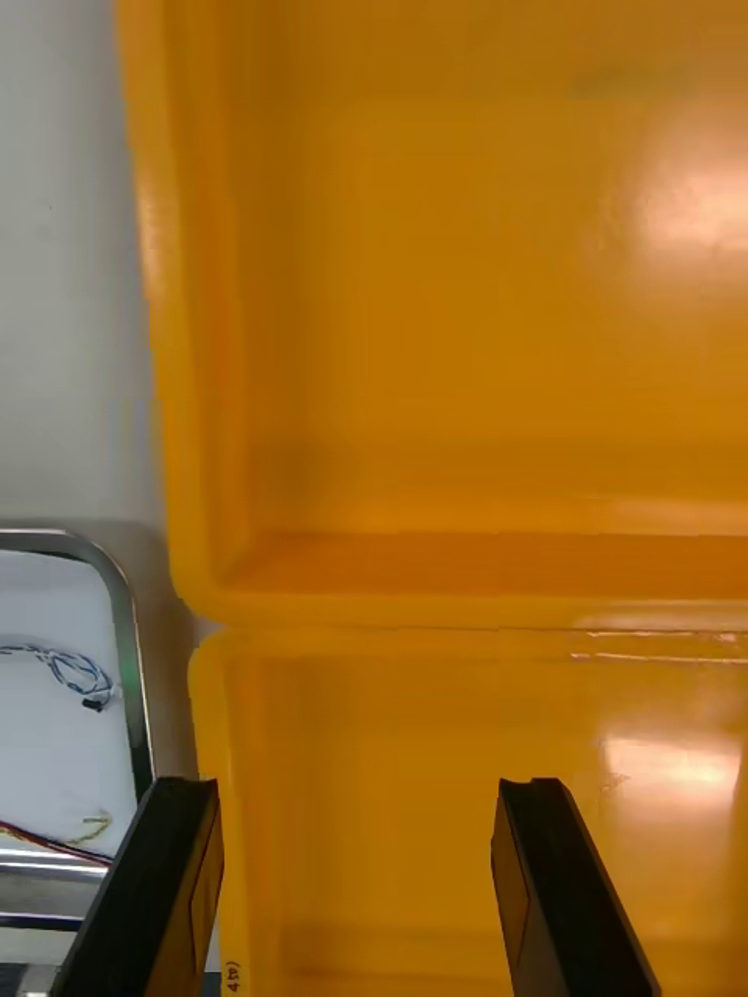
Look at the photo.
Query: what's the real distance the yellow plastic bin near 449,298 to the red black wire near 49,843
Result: 40.6 centimetres
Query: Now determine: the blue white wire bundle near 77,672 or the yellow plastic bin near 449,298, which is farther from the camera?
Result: the blue white wire bundle
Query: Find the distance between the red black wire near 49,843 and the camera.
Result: 38.6 centimetres
